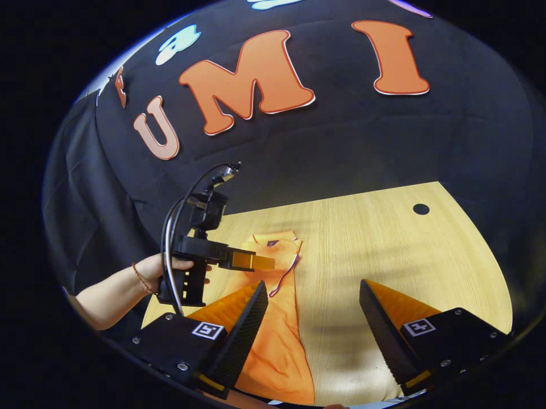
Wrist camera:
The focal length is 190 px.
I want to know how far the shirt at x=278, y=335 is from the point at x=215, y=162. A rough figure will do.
About 62 cm.
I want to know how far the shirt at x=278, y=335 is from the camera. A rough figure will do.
About 28 cm.
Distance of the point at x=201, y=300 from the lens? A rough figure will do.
About 24 cm.
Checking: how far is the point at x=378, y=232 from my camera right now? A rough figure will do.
About 42 cm.
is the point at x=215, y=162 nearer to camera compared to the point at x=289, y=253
No.
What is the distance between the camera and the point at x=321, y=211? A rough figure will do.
About 60 cm.
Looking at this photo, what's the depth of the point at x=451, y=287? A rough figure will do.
About 19 cm.
